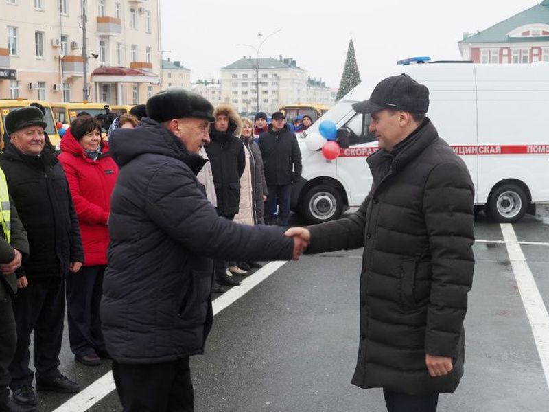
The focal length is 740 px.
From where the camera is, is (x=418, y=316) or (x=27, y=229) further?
(x=27, y=229)

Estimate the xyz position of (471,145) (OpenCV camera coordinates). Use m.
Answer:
(3.51, -1.07, 13.12)

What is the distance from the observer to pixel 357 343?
640cm

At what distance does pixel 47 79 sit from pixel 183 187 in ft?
166

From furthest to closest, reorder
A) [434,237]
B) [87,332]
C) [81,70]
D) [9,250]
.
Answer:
1. [81,70]
2. [87,332]
3. [9,250]
4. [434,237]

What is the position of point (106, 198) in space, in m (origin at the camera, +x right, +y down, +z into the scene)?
(-1.36, -0.06, 5.96)

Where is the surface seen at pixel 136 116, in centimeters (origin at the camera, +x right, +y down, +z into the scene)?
(-124, -81, 668)

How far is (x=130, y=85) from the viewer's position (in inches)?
2372

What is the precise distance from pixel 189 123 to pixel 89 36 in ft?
181

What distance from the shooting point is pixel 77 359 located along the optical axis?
602 centimetres

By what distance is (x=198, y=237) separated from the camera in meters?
3.18

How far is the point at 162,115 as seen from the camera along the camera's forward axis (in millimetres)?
3364

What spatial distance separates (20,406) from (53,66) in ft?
162

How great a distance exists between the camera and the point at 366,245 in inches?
140

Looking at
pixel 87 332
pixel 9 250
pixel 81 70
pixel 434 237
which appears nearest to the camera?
pixel 434 237

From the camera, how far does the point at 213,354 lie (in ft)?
20.1

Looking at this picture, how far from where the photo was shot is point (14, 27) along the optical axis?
4644cm

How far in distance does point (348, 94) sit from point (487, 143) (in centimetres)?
266

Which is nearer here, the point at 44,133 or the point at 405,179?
the point at 405,179

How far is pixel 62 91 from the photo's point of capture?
5180 centimetres

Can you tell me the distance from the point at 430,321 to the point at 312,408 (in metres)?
2.00

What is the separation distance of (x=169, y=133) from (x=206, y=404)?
2.41 m
